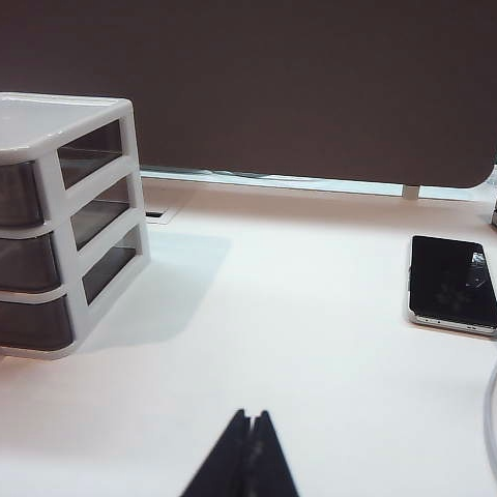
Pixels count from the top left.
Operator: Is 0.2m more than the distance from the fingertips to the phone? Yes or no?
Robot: No.
